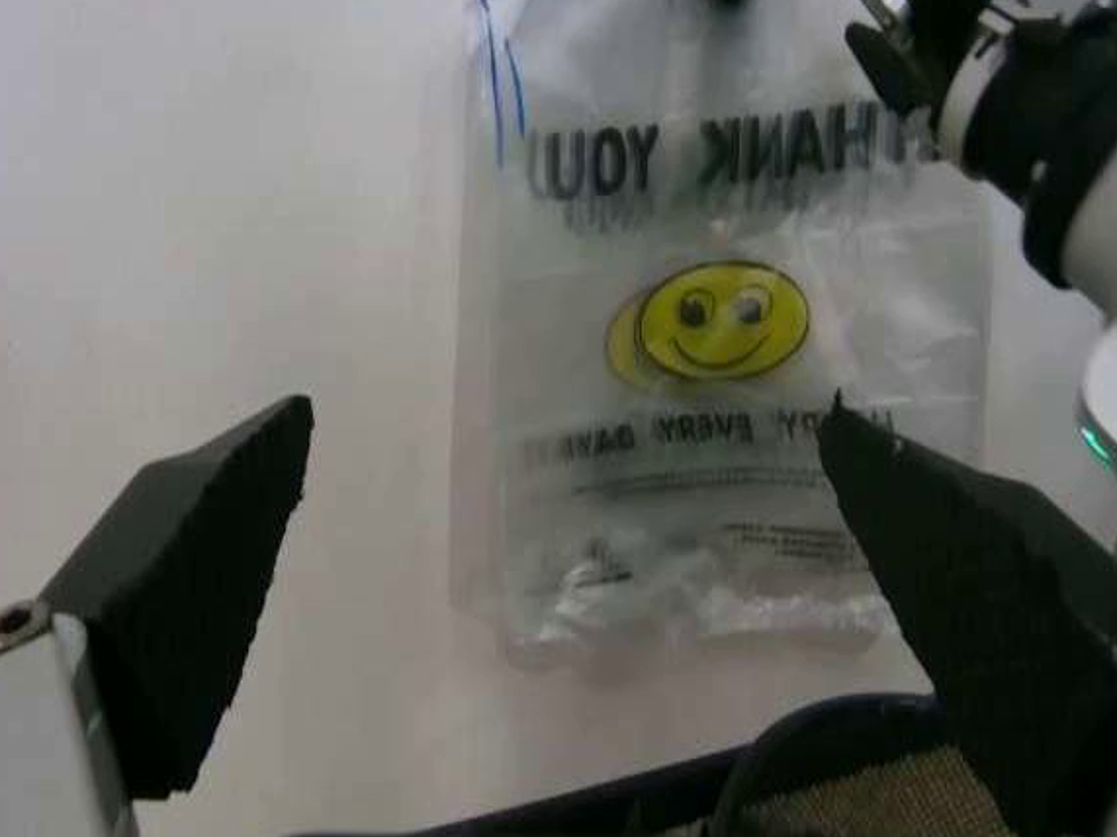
How long does the yellow smiley located at (724, 321) measure from end to end, in centimetres? Roughly is fine. Return JSON.
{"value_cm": 13}
How much is the distance from the yellow smiley located at (724, 321) to the bag located at (714, 243), in centimetres? Roughly is fine. Return JSON.
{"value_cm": 4}
